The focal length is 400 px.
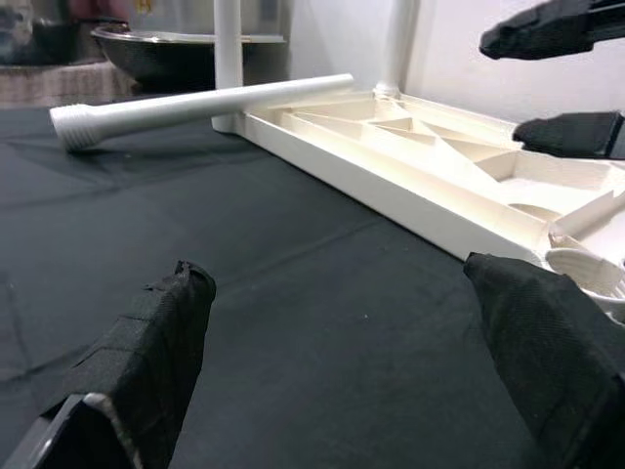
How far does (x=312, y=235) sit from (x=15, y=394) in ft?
0.680

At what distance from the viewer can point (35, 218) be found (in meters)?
0.311

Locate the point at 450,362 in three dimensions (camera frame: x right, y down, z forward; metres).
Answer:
(0.070, 0.069, 0.215)

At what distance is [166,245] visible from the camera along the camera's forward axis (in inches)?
11.54

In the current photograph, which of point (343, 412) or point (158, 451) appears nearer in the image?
point (158, 451)

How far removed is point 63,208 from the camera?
329mm

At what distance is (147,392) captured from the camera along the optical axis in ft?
0.221

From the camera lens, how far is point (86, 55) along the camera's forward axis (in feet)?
3.344

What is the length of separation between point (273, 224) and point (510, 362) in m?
0.263

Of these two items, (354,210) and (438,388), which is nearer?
(438,388)

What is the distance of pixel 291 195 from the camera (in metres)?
0.387

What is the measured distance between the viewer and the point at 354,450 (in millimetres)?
168

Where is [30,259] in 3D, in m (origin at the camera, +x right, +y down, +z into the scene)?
(-0.194, 0.017, 0.264)

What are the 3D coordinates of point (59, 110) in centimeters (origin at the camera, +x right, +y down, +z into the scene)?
(-29.2, -13.8, 44.1)

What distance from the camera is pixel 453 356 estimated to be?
0.220 m

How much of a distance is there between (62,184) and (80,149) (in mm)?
103

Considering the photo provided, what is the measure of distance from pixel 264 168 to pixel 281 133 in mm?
59

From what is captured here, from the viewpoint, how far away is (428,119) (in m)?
0.645

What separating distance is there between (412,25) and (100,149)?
0.567 meters

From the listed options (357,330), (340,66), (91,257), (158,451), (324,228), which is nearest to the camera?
(158,451)

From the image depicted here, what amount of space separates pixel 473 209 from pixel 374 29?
567 mm

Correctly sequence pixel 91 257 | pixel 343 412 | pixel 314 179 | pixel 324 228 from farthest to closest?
1. pixel 314 179
2. pixel 324 228
3. pixel 91 257
4. pixel 343 412

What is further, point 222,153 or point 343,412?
point 222,153
